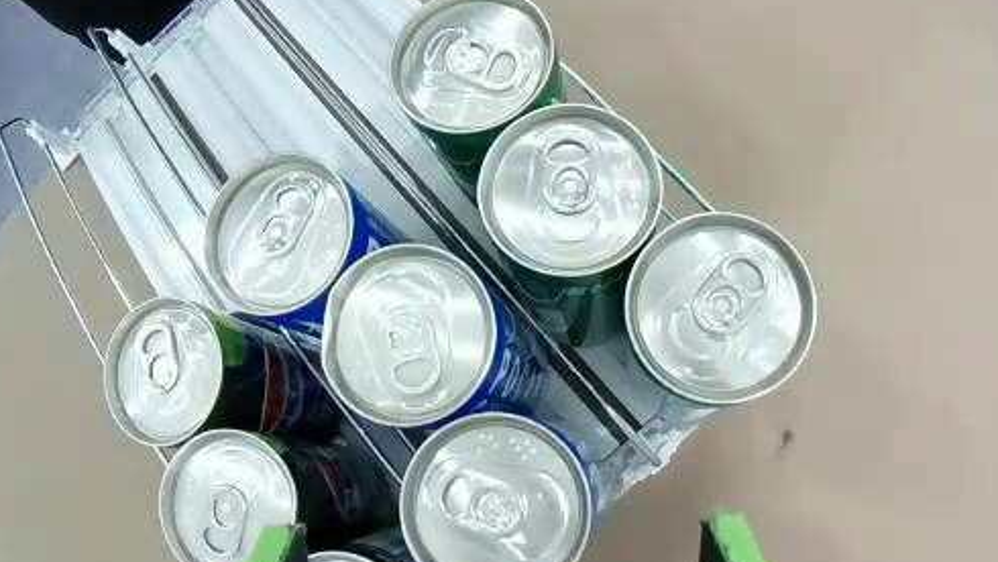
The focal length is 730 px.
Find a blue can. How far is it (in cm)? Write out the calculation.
Pixel: (288, 227)
Opposite edges: (236, 306), (341, 178)
Apparent size = √((341 − 236)² + (306 − 178)²) = 166 px
Real size ≈ 5.0 cm
Distance = focal length × real size / apparent size = 730 × 5.0 / 166 = 22.0 cm
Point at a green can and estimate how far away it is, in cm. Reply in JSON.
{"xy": [473, 60], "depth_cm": 21.7}
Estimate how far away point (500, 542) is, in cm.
18.9
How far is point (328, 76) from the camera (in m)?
0.377
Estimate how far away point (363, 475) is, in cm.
30.2
